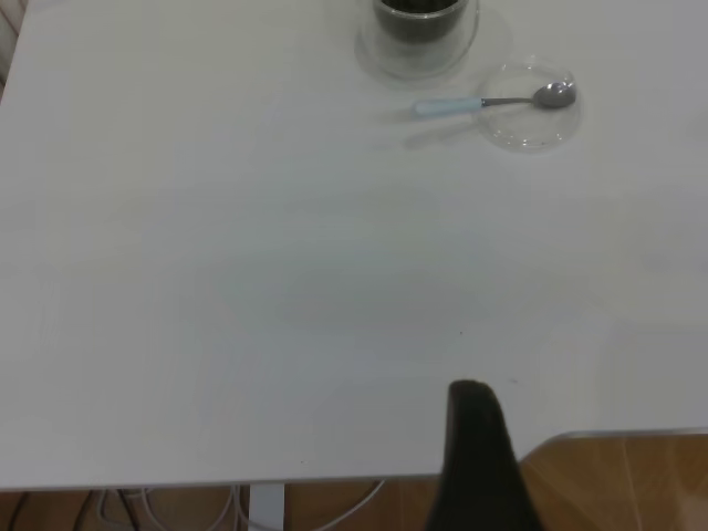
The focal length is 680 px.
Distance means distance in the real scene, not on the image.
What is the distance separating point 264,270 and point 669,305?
298mm

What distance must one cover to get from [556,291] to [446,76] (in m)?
0.215

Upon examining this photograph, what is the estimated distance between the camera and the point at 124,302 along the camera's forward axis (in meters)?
0.512

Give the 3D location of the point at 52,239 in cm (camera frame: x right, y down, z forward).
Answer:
(-24.3, -2.7, 53.7)

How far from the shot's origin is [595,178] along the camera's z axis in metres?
0.539

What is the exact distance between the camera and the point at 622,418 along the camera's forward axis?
460 mm

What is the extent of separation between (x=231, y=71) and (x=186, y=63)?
1.67 inches

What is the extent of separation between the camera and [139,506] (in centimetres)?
120.2

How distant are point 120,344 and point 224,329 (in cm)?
7.6

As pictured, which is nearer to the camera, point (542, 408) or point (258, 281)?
point (542, 408)

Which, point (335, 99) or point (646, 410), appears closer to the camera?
point (646, 410)

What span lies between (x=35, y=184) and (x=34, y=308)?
4.40 inches

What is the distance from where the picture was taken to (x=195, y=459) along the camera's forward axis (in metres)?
0.460

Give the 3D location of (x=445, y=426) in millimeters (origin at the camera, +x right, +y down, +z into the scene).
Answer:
(13, 24, 106)

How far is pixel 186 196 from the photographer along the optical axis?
0.549 meters

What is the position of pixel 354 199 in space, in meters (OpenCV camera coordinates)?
(-0.006, -0.059, 0.541)

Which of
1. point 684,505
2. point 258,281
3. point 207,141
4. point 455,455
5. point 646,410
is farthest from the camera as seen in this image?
point 684,505

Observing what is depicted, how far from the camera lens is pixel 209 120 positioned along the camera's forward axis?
22.84 inches

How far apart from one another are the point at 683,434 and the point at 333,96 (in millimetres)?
375

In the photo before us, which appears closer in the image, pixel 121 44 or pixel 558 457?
pixel 121 44

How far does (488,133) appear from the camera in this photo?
0.560 m

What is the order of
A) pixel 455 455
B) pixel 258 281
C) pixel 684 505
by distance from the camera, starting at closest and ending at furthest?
1. pixel 455 455
2. pixel 258 281
3. pixel 684 505

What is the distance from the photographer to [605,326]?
48.7cm
